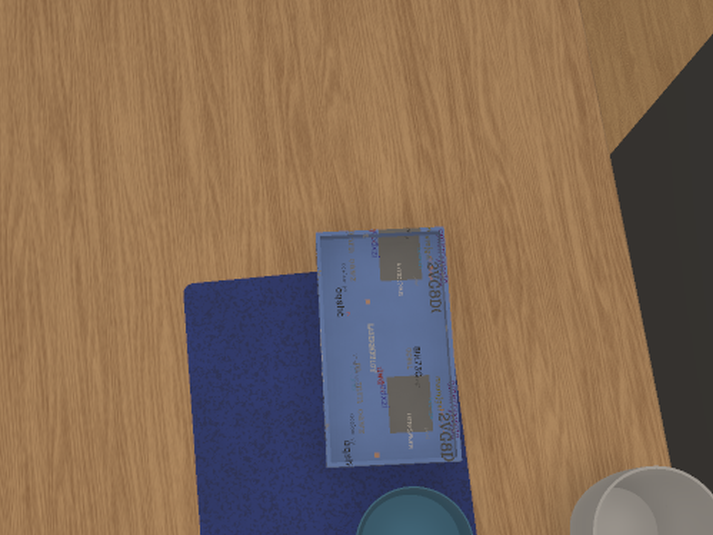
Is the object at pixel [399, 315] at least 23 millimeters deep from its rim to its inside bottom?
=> no
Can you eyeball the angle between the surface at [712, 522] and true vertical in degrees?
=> 1
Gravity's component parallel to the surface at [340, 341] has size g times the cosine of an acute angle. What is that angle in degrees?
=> 90
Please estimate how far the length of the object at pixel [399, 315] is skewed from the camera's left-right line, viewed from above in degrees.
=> 87
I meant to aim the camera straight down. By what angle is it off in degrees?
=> 14
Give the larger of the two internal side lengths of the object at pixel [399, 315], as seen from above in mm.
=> 192
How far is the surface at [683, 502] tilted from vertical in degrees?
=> 5
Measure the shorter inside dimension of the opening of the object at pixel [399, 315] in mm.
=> 104
